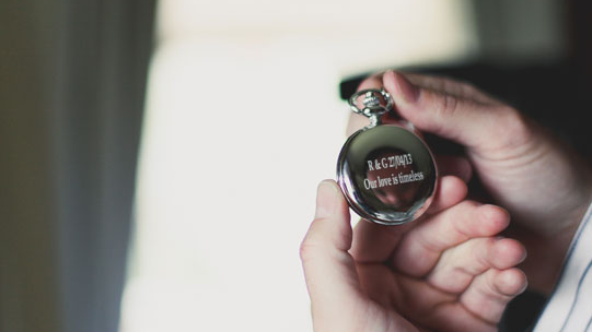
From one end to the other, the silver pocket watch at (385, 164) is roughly 6.3 centimetres.
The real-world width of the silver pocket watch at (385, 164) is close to 4.4 centimetres.
